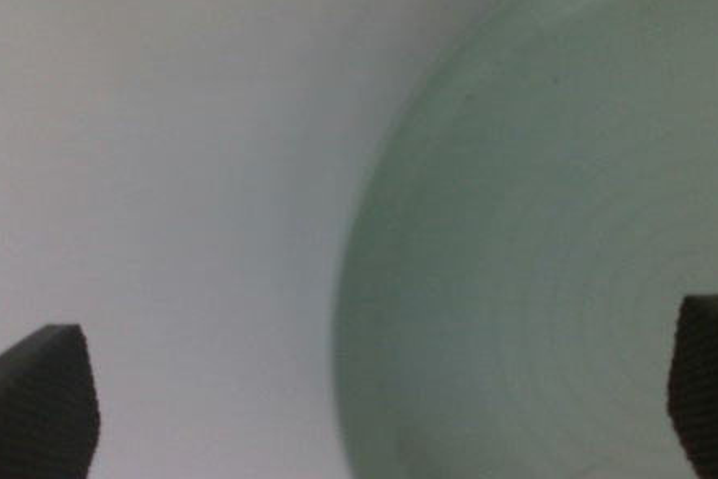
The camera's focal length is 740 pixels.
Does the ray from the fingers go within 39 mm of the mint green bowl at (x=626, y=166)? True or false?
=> False
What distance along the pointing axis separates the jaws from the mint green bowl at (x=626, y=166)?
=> 71 mm in the pointing direction.
